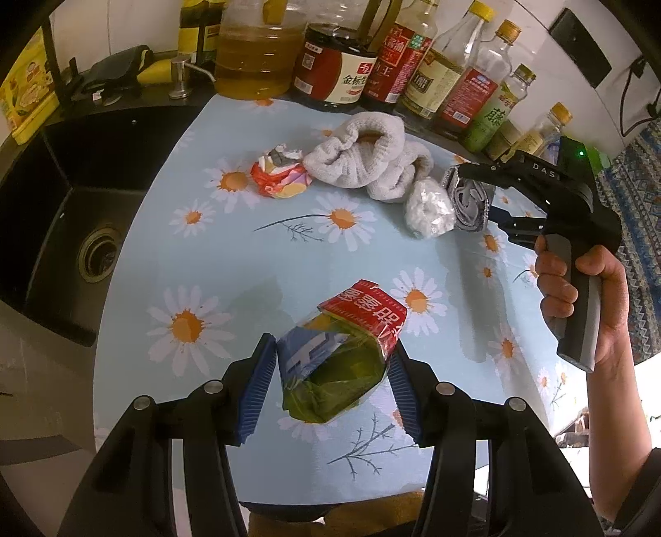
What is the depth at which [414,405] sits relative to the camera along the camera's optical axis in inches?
2.82

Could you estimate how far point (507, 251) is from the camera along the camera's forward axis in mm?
289

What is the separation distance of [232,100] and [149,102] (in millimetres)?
134

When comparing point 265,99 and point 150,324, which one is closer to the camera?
point 150,324

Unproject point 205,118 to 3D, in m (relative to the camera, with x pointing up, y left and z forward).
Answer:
(0.188, 0.151, 0.234)

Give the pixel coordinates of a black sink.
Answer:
[74,231]

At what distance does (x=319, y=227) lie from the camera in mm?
216

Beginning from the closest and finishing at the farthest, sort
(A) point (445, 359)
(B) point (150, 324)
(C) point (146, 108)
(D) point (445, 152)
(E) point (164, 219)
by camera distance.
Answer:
1. (B) point (150, 324)
2. (E) point (164, 219)
3. (A) point (445, 359)
4. (C) point (146, 108)
5. (D) point (445, 152)

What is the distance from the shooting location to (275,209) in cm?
21.1

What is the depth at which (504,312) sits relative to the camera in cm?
24.4

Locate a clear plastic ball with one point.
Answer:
[427, 208]

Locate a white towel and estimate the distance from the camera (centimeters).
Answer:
(367, 157), 19.6 centimeters

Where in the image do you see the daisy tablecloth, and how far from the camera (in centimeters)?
(247, 256), 18.8 centimeters

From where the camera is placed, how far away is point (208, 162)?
21.2cm

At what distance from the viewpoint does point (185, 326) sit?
0.155 m

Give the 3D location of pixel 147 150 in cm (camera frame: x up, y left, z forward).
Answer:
(19.9, 29.4, 29.0)

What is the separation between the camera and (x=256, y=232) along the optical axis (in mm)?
198

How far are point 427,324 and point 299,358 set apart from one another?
5.65 inches

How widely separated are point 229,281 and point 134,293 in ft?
0.258

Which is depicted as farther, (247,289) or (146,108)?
(146,108)

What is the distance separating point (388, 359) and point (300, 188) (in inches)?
6.38
